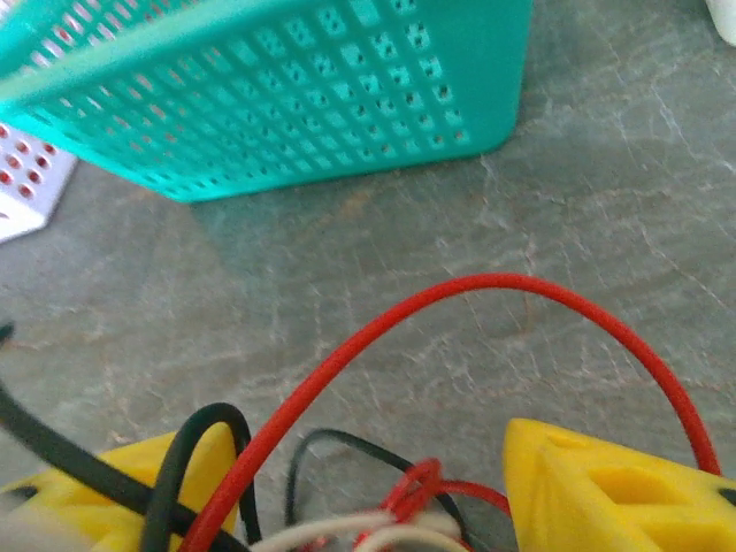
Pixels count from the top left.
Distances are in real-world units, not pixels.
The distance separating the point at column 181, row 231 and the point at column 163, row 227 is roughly 17 mm.
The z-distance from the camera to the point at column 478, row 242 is 175 mm.
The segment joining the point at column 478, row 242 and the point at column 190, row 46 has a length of 116 mm.
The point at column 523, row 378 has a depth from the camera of 143 mm.
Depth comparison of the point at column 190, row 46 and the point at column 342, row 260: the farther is the point at column 342, row 260.
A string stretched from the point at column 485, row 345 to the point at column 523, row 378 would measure 17 mm.
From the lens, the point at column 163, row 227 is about 264 mm away.
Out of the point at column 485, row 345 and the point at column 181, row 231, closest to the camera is the point at column 485, row 345.
